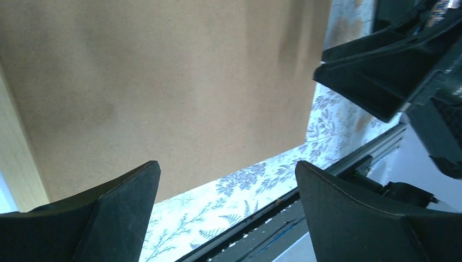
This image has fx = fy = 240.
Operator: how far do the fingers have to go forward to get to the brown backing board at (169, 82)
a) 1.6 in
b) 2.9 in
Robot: b)
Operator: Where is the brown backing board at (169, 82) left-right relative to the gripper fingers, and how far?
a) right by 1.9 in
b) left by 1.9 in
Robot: b)
